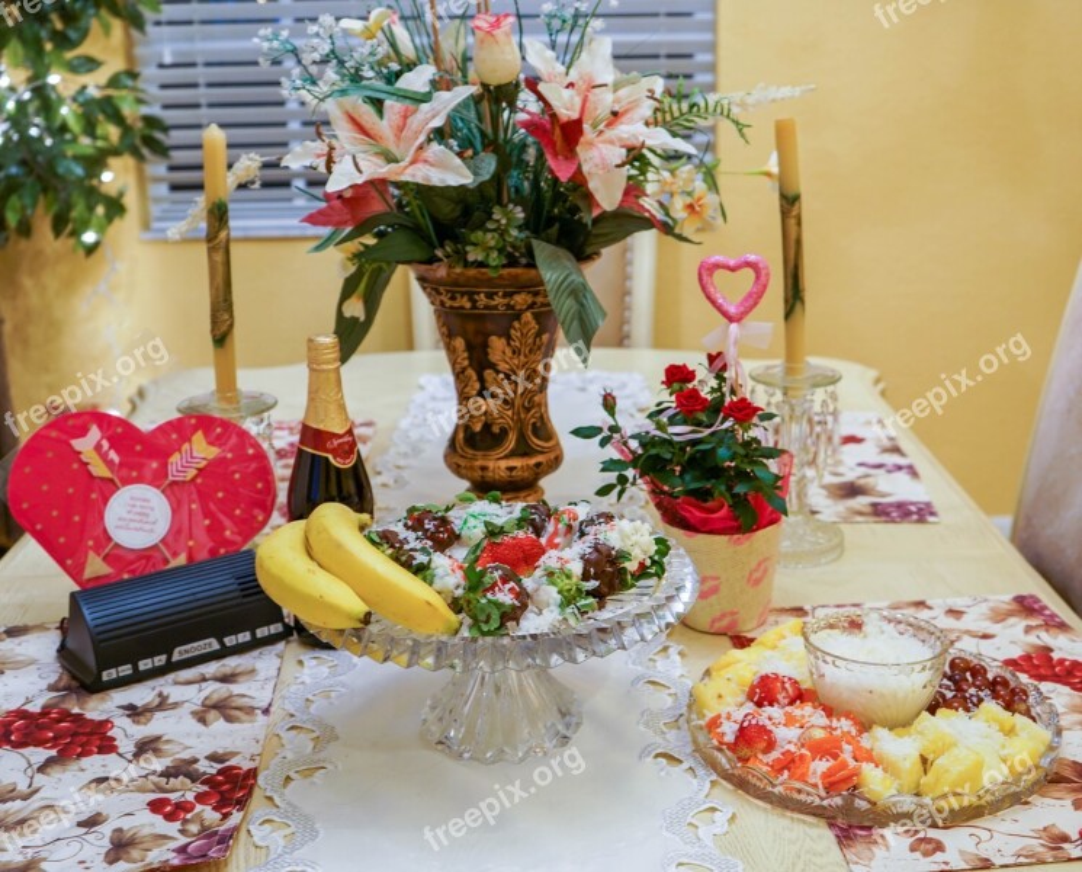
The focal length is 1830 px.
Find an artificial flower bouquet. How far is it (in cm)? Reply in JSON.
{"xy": [708, 487], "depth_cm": 148.5}
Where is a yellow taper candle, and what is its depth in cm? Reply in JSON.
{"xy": [218, 263], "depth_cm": 167.5}
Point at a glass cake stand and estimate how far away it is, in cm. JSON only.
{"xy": [519, 669], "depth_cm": 124.8}
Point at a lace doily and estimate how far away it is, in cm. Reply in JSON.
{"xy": [323, 739], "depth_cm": 136.1}
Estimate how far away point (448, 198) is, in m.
1.59
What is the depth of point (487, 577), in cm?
126.2
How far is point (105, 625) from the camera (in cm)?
144.0
